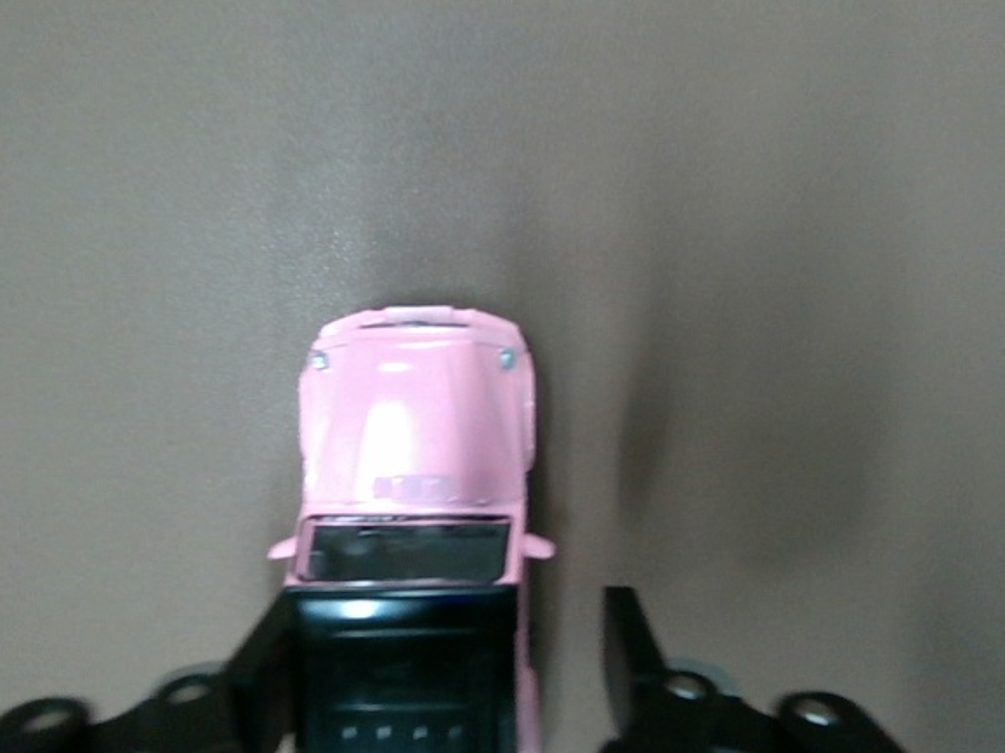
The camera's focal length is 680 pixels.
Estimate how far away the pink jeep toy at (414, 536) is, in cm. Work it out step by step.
Actual size: about 5.2 cm
Edge pixels: (296, 535), (542, 539)
Size in pixels = sqrt((542 - 296)^2 + (539 - 535)^2) = 246 px
Distance from the camera = focal length * actual size / size in pixels = 680 * 5.2 / 246 = 14.4 cm
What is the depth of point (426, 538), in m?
0.133
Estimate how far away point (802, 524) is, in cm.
16.9
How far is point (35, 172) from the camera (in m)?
0.160
